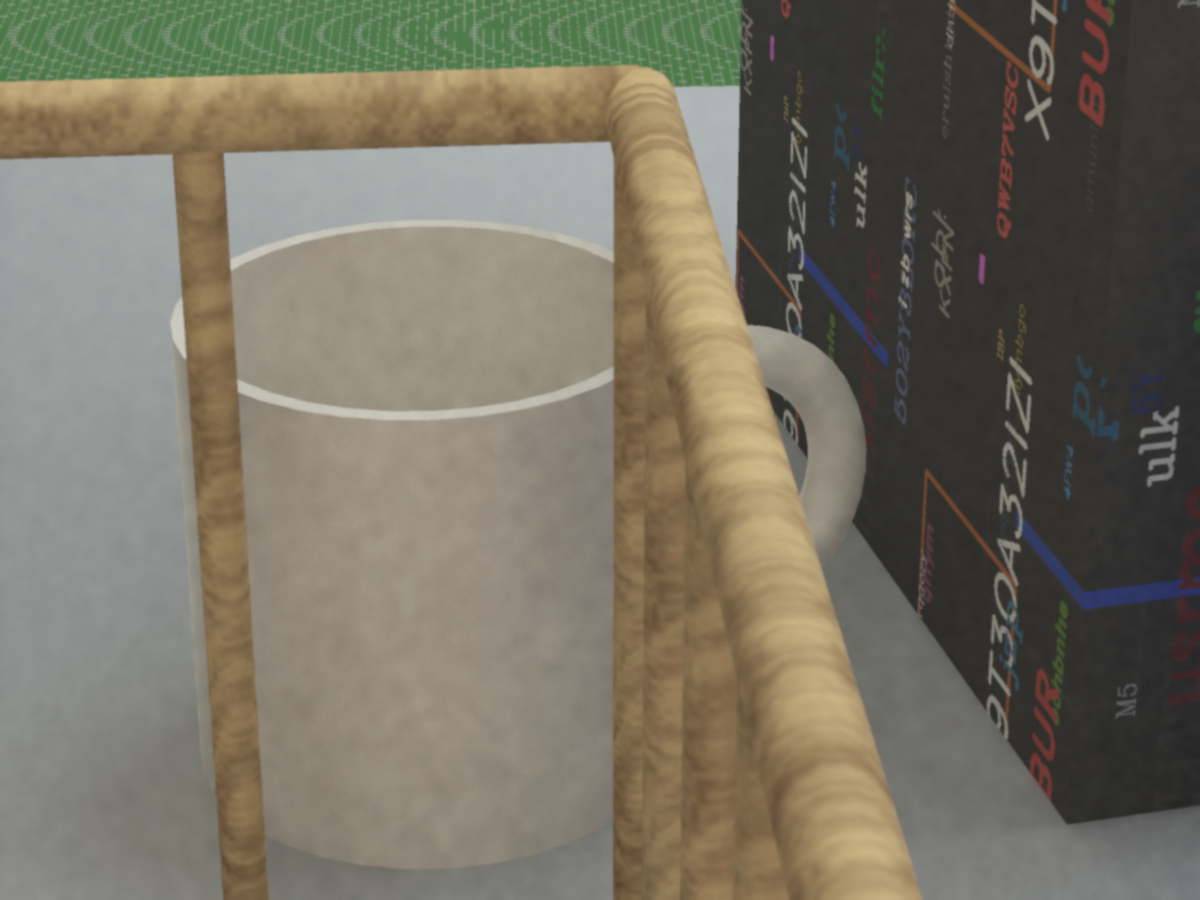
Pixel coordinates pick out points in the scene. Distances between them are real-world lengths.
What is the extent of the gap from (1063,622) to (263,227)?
303mm

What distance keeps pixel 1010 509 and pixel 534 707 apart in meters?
0.089

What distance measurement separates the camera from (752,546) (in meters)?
0.271

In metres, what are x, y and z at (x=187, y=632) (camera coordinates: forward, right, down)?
(0.548, -0.076, 0.034)

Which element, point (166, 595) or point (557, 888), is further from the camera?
point (166, 595)

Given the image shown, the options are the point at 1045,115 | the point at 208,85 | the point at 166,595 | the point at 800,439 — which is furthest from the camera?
the point at 800,439

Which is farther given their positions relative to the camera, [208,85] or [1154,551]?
[1154,551]

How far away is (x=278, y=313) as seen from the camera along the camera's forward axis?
509mm

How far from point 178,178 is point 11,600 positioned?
19.0 centimetres

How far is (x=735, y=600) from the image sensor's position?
10.45 inches

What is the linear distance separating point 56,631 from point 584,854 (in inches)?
4.79

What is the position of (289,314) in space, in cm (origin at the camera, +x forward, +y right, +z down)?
(51.1, -5.3, -2.3)

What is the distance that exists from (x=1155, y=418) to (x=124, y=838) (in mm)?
179

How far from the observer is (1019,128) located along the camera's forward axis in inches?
18.74

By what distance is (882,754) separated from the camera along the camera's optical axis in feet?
1.674

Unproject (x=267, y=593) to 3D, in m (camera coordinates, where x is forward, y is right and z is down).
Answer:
(0.466, -0.052, 0.022)

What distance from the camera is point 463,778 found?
47.3 cm

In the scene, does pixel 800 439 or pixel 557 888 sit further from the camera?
pixel 800 439

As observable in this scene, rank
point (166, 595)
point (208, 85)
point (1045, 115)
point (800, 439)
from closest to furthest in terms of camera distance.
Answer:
point (208, 85)
point (1045, 115)
point (166, 595)
point (800, 439)

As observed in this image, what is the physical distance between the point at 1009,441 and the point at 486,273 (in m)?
0.095

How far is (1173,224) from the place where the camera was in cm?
44.6

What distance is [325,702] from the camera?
469 millimetres

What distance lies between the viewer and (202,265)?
1.290 ft
